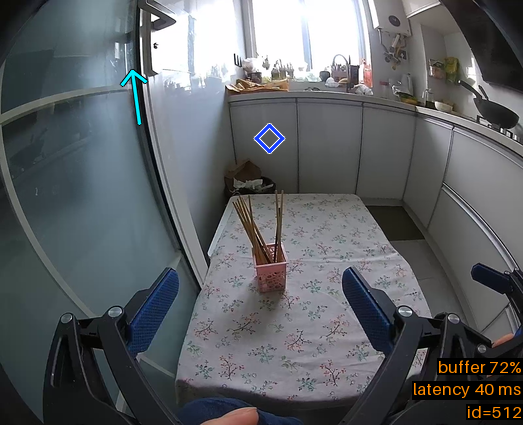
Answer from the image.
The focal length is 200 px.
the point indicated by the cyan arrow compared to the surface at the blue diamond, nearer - the point indicated by the cyan arrow
